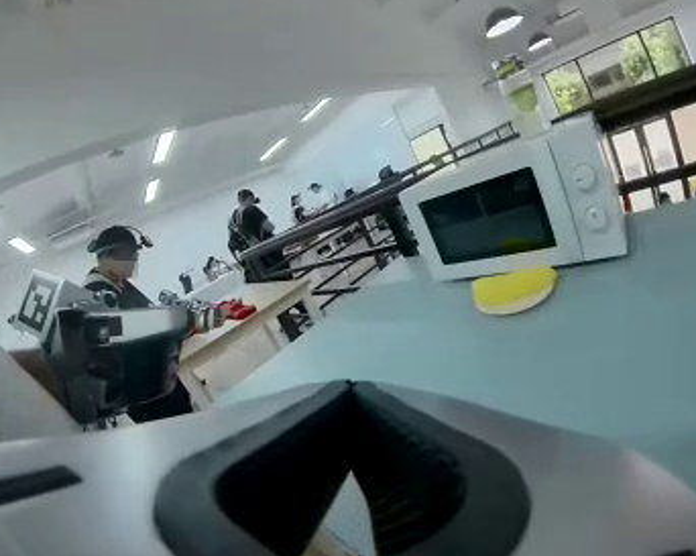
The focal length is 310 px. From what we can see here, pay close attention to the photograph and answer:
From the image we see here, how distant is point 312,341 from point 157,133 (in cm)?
216.5

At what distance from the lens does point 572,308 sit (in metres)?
0.420

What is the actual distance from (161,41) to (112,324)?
279.4cm

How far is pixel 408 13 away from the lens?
139.86 inches

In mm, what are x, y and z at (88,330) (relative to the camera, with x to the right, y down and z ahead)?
(-247, 59, 249)

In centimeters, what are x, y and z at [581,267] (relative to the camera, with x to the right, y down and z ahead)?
(43.1, -0.5, 48.9)

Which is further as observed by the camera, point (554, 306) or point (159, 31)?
point (159, 31)

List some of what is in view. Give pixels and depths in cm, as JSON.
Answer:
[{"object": "plate", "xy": [513, 290], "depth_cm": 52.3}]

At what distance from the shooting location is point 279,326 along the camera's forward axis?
2715 mm

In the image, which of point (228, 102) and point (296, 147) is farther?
point (296, 147)

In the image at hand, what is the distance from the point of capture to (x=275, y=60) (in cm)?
247.7

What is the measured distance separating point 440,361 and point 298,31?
11.578 feet

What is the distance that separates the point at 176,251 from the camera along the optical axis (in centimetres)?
538.6

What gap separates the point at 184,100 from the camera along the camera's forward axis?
199.0 cm

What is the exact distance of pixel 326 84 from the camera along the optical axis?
2857 mm

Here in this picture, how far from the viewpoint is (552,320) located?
42.7cm

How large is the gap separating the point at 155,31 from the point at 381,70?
2.689 meters

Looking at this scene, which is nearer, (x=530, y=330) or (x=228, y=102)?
(x=530, y=330)
